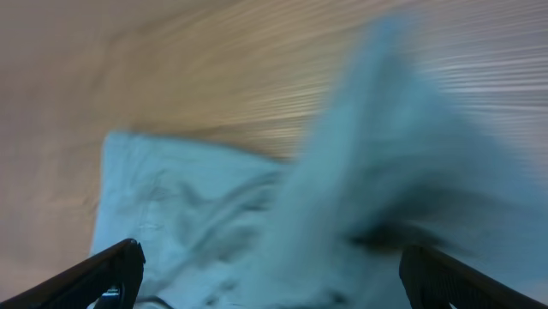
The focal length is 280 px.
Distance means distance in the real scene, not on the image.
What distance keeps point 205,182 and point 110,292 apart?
9.89 inches

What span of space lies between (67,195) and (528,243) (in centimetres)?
58.3

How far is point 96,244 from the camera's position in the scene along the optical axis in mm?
394

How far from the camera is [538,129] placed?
211mm

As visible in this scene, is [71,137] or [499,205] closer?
[499,205]

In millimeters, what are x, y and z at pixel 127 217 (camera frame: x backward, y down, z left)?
(-368, 85, 193)

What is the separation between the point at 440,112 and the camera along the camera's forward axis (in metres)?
0.239

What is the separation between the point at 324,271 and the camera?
0.270m

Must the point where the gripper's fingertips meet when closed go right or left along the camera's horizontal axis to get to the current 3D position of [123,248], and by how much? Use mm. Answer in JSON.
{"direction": "left", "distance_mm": 45}

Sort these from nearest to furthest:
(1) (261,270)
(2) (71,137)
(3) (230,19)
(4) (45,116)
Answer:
(1) (261,270), (3) (230,19), (2) (71,137), (4) (45,116)

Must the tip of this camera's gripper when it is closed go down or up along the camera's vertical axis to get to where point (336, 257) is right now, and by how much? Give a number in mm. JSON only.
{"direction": "down", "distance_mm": 65}

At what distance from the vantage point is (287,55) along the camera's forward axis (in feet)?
0.997

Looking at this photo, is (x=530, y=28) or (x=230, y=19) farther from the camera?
(x=230, y=19)

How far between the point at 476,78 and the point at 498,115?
0.035m

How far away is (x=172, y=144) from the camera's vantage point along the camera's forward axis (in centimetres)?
34.1

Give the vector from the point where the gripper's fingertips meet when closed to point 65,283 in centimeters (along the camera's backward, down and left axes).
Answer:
(3.3, -0.5, 4.6)

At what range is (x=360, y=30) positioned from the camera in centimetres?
27.2

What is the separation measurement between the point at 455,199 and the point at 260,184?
0.597ft

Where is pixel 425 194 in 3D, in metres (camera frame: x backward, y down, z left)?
(-0.240, 0.036, -0.133)

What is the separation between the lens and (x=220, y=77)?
0.339 m

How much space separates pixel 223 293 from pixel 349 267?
0.488ft

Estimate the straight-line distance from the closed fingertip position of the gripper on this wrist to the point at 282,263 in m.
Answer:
0.211

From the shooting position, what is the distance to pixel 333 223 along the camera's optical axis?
10.65 inches

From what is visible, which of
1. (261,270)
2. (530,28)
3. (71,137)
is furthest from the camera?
(71,137)

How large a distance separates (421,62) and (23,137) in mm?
668

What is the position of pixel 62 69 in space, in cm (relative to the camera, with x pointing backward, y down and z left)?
(-48.3, -14.8, 36.8)

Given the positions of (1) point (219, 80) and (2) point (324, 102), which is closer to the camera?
(2) point (324, 102)
